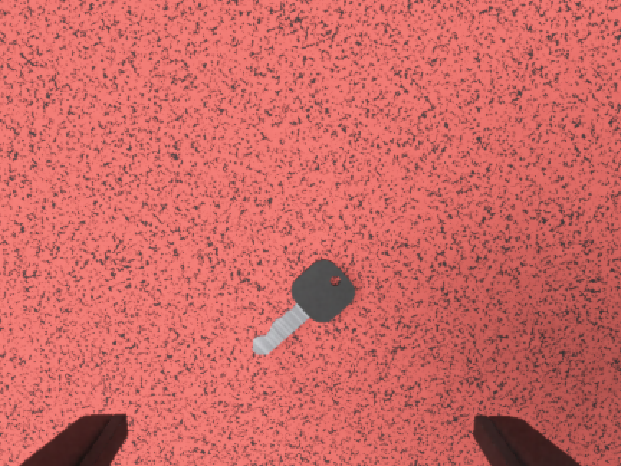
**Question:** What distance separates the key @ (309, 302) from the camera, in millimetres?
**Answer:** 181

**Question:** What distance separates pixel (268, 262) from the camera, in millimetres?
**Answer:** 182

**Question:** What distance separates pixel (279, 101) from the camera, in millimetres?
**Answer:** 176

**Question:** What distance separates pixel (131, 145) from the camera, in millimetres?
**Answer:** 176

**Question:** What distance separates pixel (2, 450) from the camera, in millimetres?
**Answer:** 188

**Question:** What distance separates pixel (256, 125) from the camera, in millimetres?
**Answer:** 177

